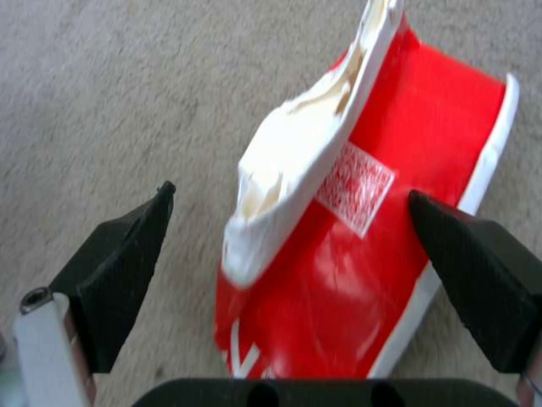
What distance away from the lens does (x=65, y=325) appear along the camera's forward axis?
2.44 inches

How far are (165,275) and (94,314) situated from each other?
0.083 meters

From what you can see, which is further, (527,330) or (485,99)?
(485,99)

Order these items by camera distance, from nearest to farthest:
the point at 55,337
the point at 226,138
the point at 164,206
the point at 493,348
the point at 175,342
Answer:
the point at 55,337 < the point at 493,348 < the point at 164,206 < the point at 175,342 < the point at 226,138

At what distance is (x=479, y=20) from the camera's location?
0.154 meters

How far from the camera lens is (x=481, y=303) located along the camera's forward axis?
83 millimetres

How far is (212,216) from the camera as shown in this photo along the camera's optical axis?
0.156 meters

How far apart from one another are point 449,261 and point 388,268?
22 millimetres

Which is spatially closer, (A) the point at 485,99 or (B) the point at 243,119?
(A) the point at 485,99

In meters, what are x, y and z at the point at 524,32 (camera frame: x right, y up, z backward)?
(0.132, 0.068, -0.146)

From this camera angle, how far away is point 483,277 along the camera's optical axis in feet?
0.268

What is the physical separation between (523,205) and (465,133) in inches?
1.46

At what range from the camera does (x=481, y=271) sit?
82 millimetres

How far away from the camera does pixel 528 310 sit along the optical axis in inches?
2.68

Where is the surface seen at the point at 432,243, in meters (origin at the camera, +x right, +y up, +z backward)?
(0.061, -0.011, -0.106)

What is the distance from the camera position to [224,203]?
15.8 centimetres

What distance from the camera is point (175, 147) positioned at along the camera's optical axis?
0.173m

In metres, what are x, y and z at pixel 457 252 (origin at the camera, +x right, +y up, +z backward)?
(0.062, -0.012, -0.093)

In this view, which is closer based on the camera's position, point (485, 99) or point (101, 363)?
point (101, 363)

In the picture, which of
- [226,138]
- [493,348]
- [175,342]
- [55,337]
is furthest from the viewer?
[226,138]

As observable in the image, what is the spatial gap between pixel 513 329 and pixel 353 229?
0.056 metres

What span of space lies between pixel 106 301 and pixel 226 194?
89mm
